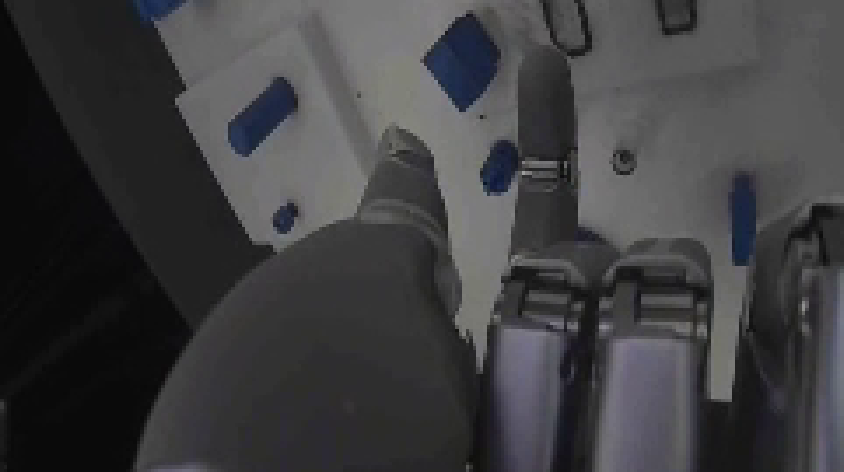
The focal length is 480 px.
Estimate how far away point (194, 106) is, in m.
0.290
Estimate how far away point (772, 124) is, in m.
0.149
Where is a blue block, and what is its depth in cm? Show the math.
Position in the image: (464, 57)
Edges: (441, 86), (489, 39)
Span in pixels = √((489 − 441)² + (86 − 39)²) = 67 px
Physical span ≈ 2.4 cm
Depth = focal length × physical span / span in pixels = 480 × 2.4 / 67 = 17.2 cm
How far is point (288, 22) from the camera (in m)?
0.232
